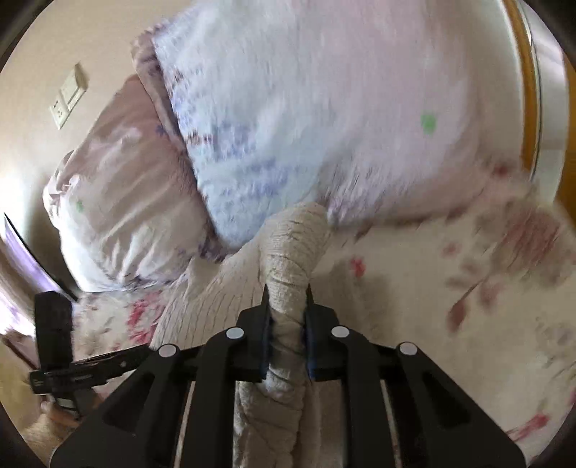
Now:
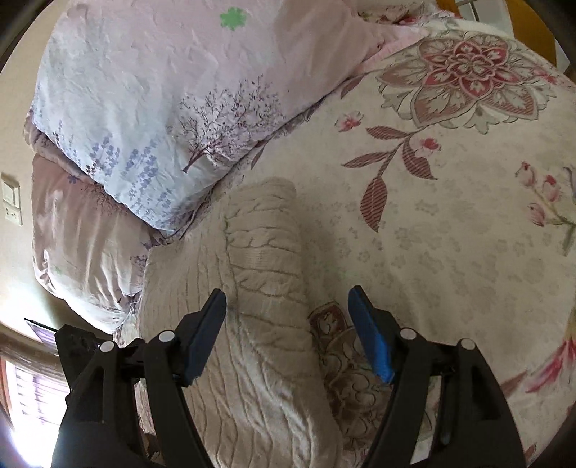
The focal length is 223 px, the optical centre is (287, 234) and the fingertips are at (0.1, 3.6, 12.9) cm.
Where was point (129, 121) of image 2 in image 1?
[291, 132]
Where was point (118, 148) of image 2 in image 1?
[255, 146]
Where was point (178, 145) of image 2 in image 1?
[316, 186]
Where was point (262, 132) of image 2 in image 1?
[381, 217]
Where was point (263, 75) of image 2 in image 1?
[420, 179]
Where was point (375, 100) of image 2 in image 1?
[470, 239]
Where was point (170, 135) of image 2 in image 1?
[319, 174]
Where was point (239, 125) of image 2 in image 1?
[374, 203]
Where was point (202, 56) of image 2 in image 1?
[393, 135]
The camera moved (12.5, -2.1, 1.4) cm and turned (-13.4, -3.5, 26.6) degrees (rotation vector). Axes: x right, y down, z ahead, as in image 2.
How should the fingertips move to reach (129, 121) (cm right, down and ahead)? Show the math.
In image 1: (291, 132)
Lens distortion: too large to triangulate
Depth by eye ≈ 16.8 cm
Right of the camera ≈ -16.8 cm
Down from the camera ≈ -12.0 cm
From the fingertips = (right, down, depth) − fingertips = (-16.8, -12.0, 16.8) − (0.1, 3.6, 12.9) = (-16.9, -15.6, 3.9) cm
If I closed now, would that point be between the fingertips? no
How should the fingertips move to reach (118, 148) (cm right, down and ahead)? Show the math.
In image 1: (255, 146)
Lens distortion: too large to triangulate
Depth by eye ≈ 19.0 cm
Right of the camera ≈ -19.9 cm
Down from the camera ≈ -10.2 cm
From the fingertips = (right, down, depth) − fingertips = (-19.9, -10.2, 19.0) − (0.1, 3.6, 12.9) = (-20.0, -13.8, 6.1) cm
If I closed now, would that point be between the fingertips? no
